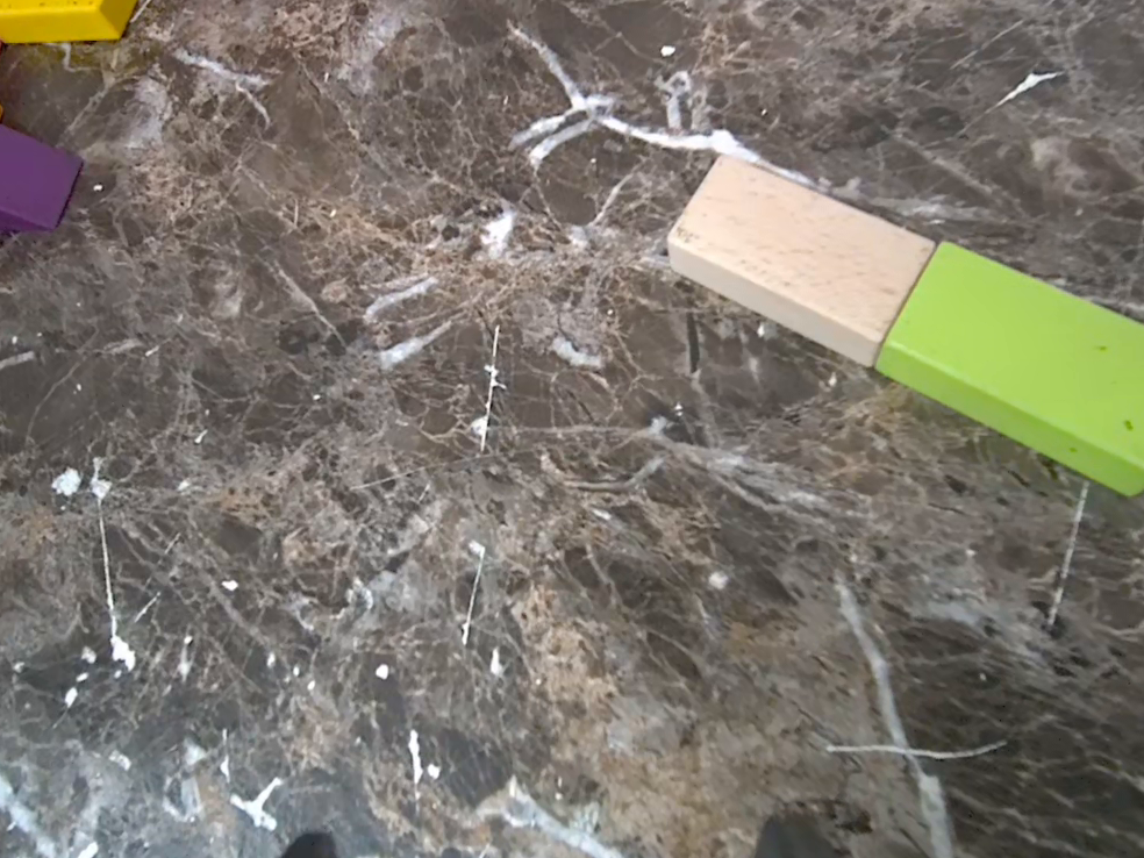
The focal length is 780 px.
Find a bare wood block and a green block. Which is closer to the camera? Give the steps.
Bare wood block: pixel (776, 244), depth ≈ 19.7 cm
Green block: pixel (1055, 371), depth ≈ 17.1 cm
Comparison: 17.1 < 19.7
Closer: green block
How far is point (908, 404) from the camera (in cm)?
19.0
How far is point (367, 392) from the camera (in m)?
0.226
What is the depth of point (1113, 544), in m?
0.171
